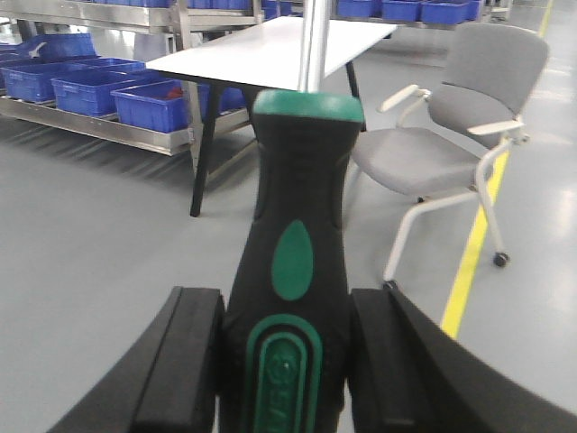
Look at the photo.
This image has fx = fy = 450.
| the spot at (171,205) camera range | 2.2 m |
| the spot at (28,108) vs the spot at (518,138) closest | The spot at (518,138) |
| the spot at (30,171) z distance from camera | 2.5 m |
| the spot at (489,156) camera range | 1.5 m |
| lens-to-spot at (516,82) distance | 1.6 m |
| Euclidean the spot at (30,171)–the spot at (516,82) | 2.5 m |
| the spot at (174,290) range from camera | 0.1 m |
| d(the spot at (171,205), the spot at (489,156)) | 1.4 m |
